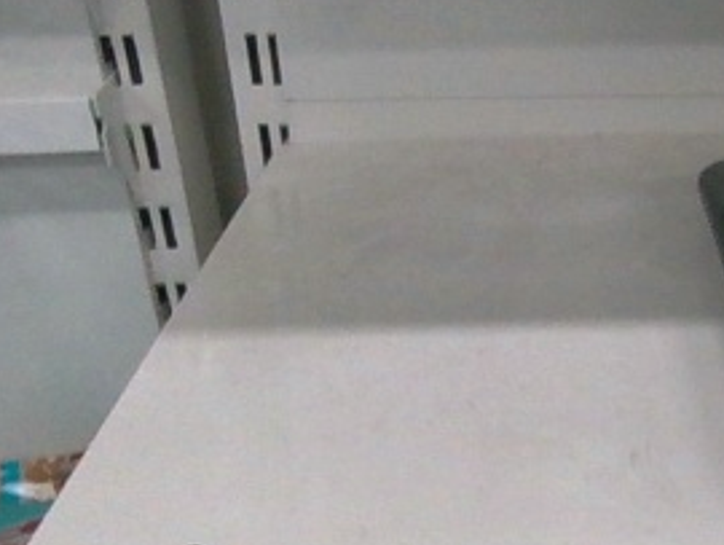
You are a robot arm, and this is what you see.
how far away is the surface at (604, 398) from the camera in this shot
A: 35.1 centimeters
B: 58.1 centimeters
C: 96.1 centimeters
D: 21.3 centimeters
A
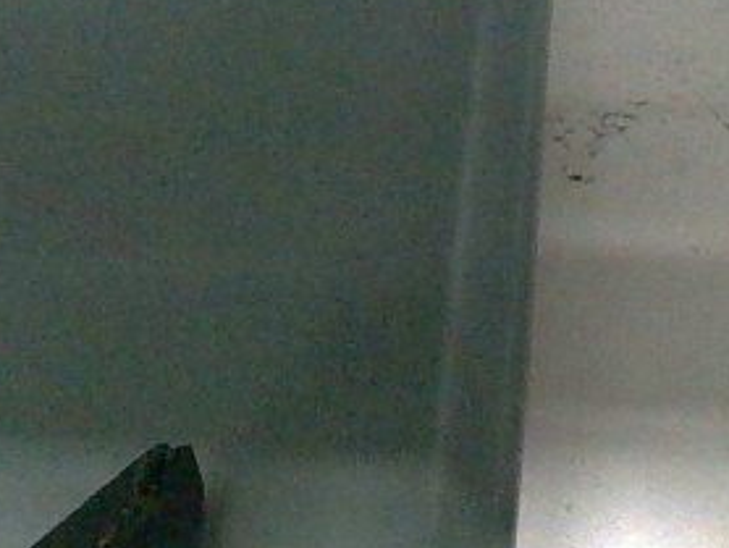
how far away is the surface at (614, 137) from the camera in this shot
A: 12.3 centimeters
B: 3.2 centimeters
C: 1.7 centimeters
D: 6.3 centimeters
A
